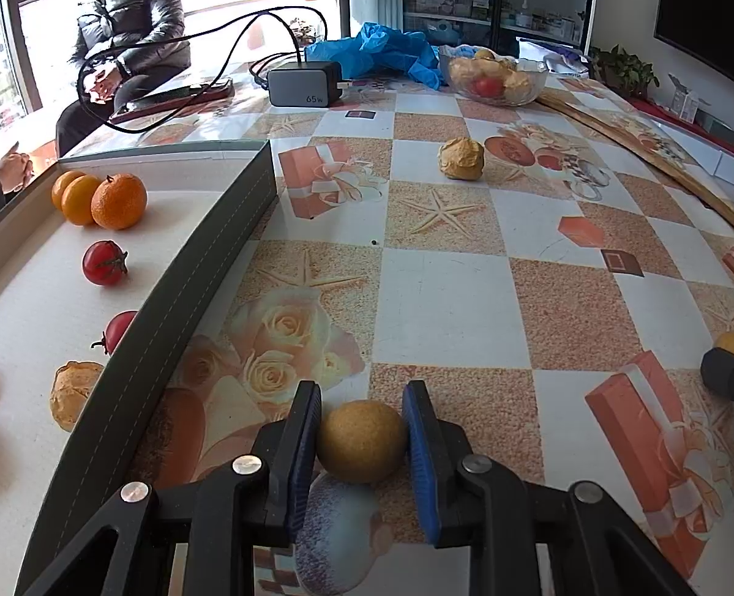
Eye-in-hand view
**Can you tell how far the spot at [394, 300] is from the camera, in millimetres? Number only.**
161

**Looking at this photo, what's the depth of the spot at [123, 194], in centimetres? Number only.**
18.3

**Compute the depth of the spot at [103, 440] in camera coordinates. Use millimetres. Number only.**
91

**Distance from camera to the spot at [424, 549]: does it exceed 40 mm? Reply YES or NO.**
YES

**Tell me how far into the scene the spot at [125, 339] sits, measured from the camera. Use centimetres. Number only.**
10.2

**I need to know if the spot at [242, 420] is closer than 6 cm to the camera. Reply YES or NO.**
NO

